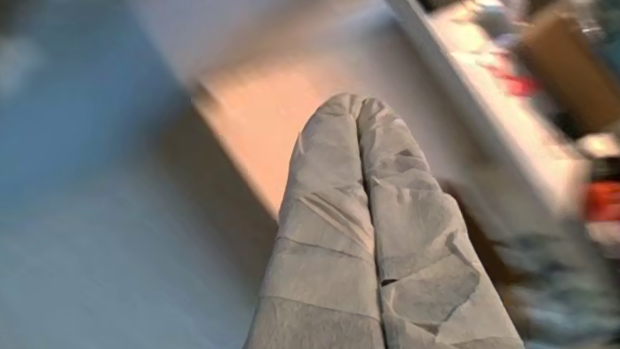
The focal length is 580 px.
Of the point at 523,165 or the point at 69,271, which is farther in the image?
the point at 69,271

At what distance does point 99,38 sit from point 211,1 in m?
0.21

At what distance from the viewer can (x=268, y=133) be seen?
1.93m

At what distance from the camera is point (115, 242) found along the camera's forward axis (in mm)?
1412

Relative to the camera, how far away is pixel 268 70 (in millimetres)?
2083

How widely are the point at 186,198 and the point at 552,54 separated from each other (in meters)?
1.00

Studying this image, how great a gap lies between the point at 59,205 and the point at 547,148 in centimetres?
105.8

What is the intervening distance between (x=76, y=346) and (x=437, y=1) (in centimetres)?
100.5

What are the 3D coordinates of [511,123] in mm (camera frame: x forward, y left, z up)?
(994, -337, 88)

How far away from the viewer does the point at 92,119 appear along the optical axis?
997 mm

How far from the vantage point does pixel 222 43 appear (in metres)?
1.11

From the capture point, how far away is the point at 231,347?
4.946ft

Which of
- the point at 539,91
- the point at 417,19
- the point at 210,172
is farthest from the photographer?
the point at 210,172

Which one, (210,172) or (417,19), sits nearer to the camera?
(417,19)

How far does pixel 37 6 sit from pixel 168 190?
1042 millimetres

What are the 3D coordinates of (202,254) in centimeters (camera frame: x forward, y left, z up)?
(157.7, 29.4, -20.9)

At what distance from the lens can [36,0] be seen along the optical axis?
0.57 m

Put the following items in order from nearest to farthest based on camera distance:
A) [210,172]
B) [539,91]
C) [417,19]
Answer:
[417,19] → [539,91] → [210,172]

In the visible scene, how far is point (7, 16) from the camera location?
577 millimetres

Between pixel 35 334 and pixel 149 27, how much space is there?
0.73 meters

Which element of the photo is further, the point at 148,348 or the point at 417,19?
the point at 148,348

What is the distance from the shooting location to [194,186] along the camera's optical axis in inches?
65.51

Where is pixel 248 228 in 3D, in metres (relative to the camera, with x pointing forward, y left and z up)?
(1.735, 0.188, -0.155)
